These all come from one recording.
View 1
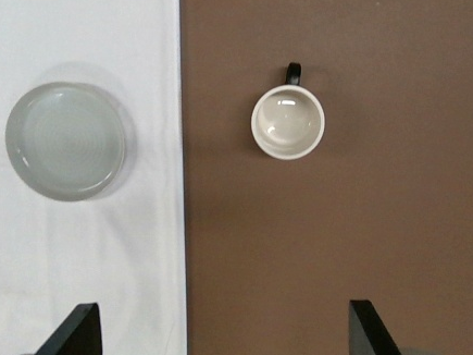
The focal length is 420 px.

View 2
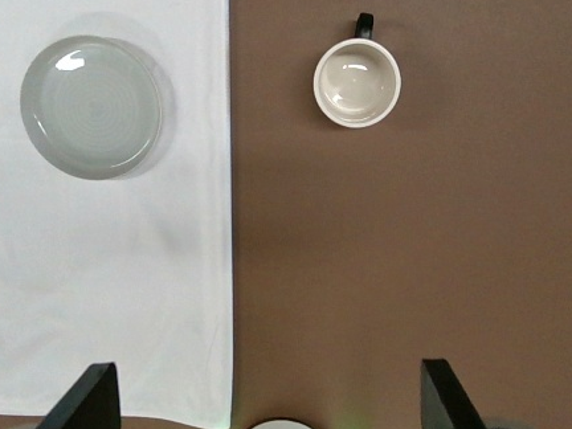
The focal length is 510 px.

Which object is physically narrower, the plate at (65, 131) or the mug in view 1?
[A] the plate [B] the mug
[B] the mug
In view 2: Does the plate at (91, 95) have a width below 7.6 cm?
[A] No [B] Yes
[A] No
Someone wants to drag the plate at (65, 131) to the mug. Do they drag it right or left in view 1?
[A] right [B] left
[A] right
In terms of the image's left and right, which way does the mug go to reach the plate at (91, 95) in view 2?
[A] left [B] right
[A] left
